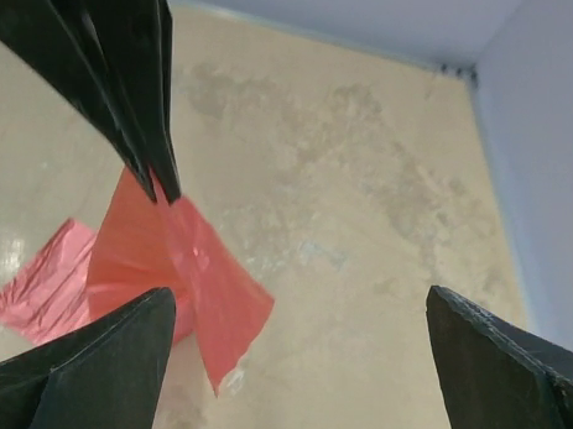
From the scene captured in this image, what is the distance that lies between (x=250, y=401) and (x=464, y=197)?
400 mm

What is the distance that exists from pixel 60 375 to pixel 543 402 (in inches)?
3.19

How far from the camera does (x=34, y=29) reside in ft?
0.436

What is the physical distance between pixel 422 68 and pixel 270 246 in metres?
0.434

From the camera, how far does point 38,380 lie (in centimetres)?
7.9

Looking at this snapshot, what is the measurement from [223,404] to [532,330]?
0.388 meters

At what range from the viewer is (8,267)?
435 millimetres

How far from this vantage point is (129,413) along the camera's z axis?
0.365 feet

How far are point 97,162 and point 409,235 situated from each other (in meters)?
0.364

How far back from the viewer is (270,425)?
1.414ft

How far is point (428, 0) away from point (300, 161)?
354 millimetres

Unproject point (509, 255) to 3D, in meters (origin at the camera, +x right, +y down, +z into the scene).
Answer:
(0.293, 0.054, 0.626)

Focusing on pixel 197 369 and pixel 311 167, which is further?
pixel 311 167

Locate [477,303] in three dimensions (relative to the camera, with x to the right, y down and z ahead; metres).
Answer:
(0.229, 0.107, 0.571)

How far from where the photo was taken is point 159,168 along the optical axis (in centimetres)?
18.9

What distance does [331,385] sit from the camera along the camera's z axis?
1.533ft

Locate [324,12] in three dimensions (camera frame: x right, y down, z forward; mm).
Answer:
(59, -308, 756)

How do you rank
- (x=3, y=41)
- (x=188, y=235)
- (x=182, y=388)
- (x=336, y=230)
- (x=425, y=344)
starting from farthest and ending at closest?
1. (x=336, y=230)
2. (x=425, y=344)
3. (x=182, y=388)
4. (x=188, y=235)
5. (x=3, y=41)

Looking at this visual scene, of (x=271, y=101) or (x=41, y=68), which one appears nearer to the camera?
(x=41, y=68)

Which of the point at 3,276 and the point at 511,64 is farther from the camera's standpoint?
the point at 511,64

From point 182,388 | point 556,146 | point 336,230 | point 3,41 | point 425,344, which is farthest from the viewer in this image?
point 556,146

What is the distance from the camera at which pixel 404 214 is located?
1.985 ft

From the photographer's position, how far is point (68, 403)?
0.275 ft
